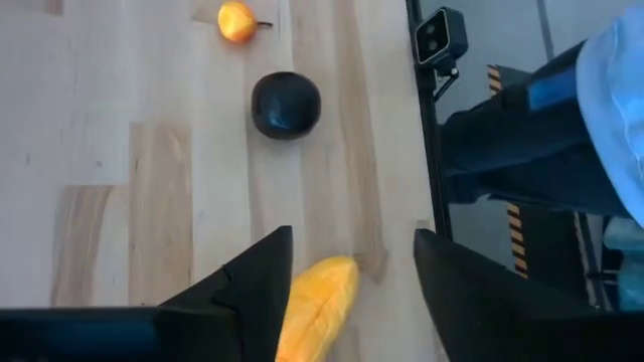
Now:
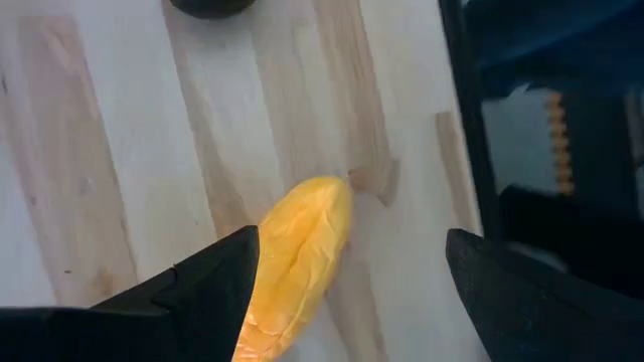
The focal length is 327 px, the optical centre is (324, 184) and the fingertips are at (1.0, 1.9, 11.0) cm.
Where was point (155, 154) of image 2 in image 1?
[222, 223]
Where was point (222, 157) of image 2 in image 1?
[266, 230]
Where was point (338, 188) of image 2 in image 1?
[351, 265]
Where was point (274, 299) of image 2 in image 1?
[301, 341]
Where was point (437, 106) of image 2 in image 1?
[418, 214]
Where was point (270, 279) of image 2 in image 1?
[300, 325]
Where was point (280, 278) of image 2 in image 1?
[307, 325]
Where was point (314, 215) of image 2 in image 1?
[334, 283]
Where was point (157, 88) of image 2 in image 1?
[232, 178]
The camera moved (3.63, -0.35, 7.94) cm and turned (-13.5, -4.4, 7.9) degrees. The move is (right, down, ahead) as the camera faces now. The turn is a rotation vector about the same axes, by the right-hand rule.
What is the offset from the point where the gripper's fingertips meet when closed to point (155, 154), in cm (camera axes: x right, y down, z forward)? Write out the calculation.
Same point in image 1: (222, 223)
Lens distortion: small
With the camera's turn undone = (222, 223) rotated by (13.5, 4.4, -7.9) degrees = (250, 157)
Shift in x = 250 − 155 = 95 px
Pixels from centre = 250 − 324 = -74 px
Depth = (focal length × move right − pixels from centre × move ahead) / shift = (327 × 3.63 − (-74) × 7.94) / 95 = (1187.01 − (-587.56)) / 95 = 1774.57 / 95 = 18.7 cm
Right of the camera = (x − centre x) × depth / focal length = (155 − 324) × 18.7 / 327 = -9.7 cm
Down from the camera = (y − centre y) × depth / focal length = (154 − 184) × 18.7 / 327 = -1.7 cm
Offset = (right, down, depth) − fingertips = (-9.7, -1.7, 18.7) − (1.0, 1.9, 11.0) = (-10.7, -3.6, 7.7) cm
Between the fingers? no
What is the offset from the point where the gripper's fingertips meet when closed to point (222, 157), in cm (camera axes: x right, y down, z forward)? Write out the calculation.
Same point in image 1: (266, 230)
Lens distortion: small
With the camera's turn undone = (266, 230) rotated by (13.5, 4.4, -7.9) degrees = (293, 158)
Shift in x = 293 − 222 = 71 px
Pixels from centre = 293 − 324 = -31 px
Depth = (focal length × move right − pixels from centre × move ahead) / shift = (327 × 3.63 − (-31) × 7.94) / 71 = (1187.01 − (-246.14)) / 71 = 1433.15 / 71 = 20.2 cm
Right of the camera = (x − centre x) × depth / focal length = (222 − 324) × 20.2 / 327 = -6.3 cm
Down from the camera = (y − centre y) × depth / focal length = (157 − 184) × 20.2 / 327 = -1.7 cm
Offset = (right, down, depth) − fingertips = (-6.3, -1.7, 20.2) − (1.0, 1.9, 11.0) = (-7.3, -3.6, 9.2) cm
Between the fingers? no
